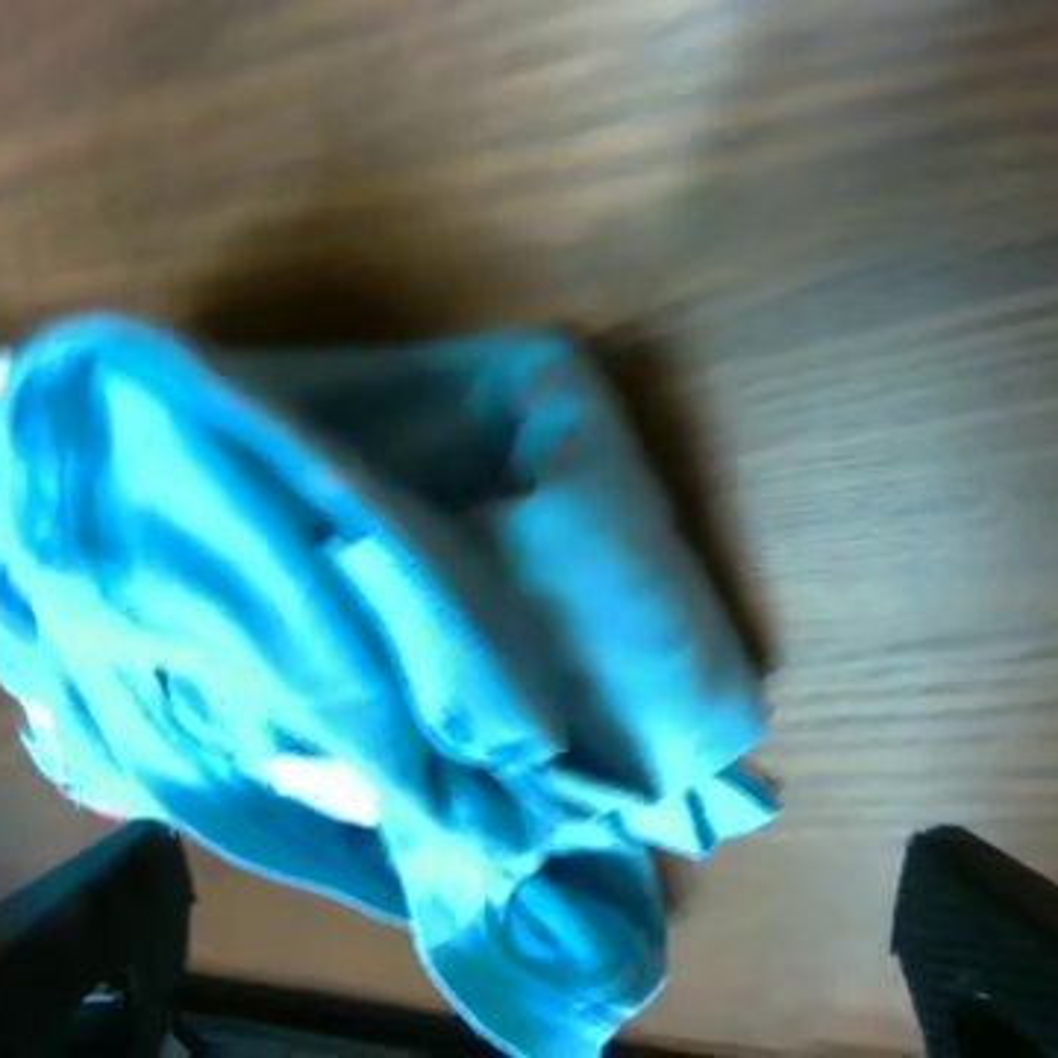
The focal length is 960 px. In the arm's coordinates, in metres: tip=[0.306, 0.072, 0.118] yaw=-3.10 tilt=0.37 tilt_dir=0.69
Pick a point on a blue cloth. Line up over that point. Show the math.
Blue cloth: pixel (324, 559)
Spot straight below the gripper: (728, 335)
Offset right in the image ≈ -0.058 m
Offset up in the image ≈ -0.020 m
Image right, in the arm's axes = (cos(yaw), sin(yaw)) = (cos(-3.10), sin(-3.10)) = (-0.999, -0.042)
Image up, in the arm's axes = (-sin(yaw), cos(yaw)) = (0.042, -0.999)
Move = offset right × image right + offset up × image up = -0.058 × (-0.999, -0.042) + (-0.020) × (0.042, -0.999) = (0.057, 0.022) m
Target = tip + move = (0.306, 0.072) + (0.057, 0.022) = (0.363, 0.094) m
Distance to move = √(0.057² + 0.022²) = 0.061 m
Lined up before moving (within 0.02 m)? 0.061 ≥ 0.02, so no
